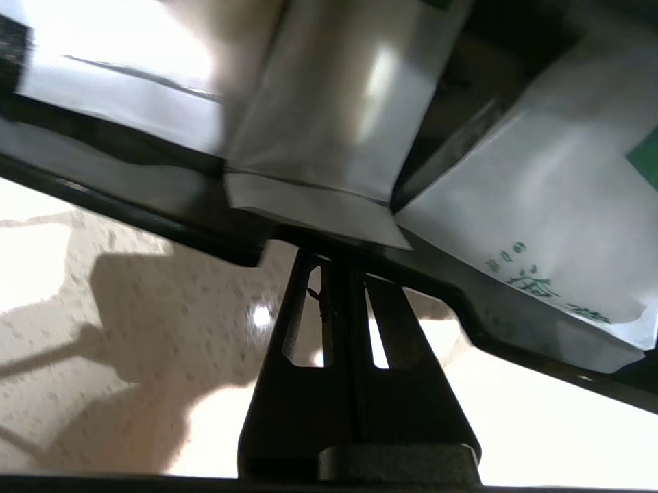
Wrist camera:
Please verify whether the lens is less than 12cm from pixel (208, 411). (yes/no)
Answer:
no
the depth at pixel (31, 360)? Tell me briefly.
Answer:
About 17.0cm.
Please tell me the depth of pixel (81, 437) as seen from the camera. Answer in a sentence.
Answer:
I'd say 18.6cm.
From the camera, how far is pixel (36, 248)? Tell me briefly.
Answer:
Roughly 15.3cm.
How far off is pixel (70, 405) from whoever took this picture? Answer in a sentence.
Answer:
Its depth is about 17.9cm.
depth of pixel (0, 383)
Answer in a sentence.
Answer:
That's 17.4cm.
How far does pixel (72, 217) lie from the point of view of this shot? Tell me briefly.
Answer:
Looks like 14.8cm.
